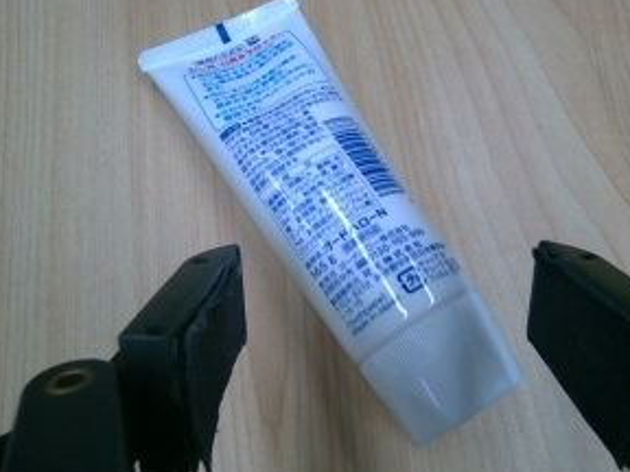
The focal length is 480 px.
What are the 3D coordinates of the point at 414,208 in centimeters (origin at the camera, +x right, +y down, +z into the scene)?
(2.8, -0.8, 13.0)

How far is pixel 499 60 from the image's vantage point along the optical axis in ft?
0.595

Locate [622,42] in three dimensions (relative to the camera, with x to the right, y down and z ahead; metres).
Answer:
(0.125, -0.079, 0.184)

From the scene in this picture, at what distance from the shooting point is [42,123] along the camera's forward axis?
17.2 centimetres

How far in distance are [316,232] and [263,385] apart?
5.3 centimetres

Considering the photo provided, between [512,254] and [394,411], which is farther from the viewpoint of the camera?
[512,254]

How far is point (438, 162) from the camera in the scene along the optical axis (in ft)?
0.552

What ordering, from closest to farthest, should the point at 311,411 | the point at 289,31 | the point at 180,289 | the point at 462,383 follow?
1. the point at 180,289
2. the point at 462,383
3. the point at 311,411
4. the point at 289,31

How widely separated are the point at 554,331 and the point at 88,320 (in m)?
0.133

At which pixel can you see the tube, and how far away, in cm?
(324, 208), 12.8 cm

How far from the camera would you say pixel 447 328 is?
0.115m

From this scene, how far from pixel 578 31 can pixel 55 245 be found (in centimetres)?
21.1

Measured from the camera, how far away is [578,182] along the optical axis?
0.167m

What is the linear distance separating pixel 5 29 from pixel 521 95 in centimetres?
19.5

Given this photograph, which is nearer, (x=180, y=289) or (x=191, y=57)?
(x=180, y=289)

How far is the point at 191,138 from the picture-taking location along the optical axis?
6.72 inches

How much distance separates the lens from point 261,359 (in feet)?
0.487

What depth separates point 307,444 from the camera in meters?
0.142
